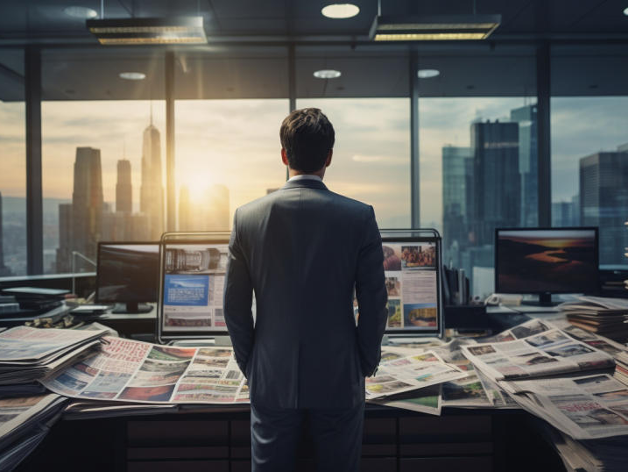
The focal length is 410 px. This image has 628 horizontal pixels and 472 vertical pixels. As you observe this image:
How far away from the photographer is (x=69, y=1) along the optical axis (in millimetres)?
3338

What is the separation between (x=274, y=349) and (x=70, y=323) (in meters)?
1.29

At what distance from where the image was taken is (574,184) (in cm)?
439

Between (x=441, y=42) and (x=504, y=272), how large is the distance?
271 centimetres

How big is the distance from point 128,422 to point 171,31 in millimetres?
2521

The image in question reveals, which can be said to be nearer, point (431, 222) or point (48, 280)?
point (48, 280)

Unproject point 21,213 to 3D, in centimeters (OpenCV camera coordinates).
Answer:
(-299, -23, 416)

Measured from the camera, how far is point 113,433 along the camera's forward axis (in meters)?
1.39

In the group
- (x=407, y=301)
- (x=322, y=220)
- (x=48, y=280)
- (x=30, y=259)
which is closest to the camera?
(x=322, y=220)

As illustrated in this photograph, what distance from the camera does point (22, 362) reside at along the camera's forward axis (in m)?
1.22

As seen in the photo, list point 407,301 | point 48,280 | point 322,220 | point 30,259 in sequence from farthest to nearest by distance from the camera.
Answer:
point 30,259 → point 48,280 → point 407,301 → point 322,220

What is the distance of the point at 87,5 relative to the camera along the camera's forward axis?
135 inches

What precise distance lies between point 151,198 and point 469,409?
3902 mm

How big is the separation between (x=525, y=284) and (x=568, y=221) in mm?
2416

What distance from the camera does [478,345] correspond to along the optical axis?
1.71m

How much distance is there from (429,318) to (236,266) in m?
0.93

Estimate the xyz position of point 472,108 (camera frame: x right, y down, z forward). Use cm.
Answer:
(171, -138, 450)

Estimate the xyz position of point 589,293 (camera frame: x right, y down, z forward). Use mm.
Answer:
(1634, 340, 2486)

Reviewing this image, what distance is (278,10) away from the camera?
3.64 metres

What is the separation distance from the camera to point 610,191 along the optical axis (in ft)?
14.6

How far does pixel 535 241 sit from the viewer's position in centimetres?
246

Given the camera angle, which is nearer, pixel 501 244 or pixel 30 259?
pixel 501 244
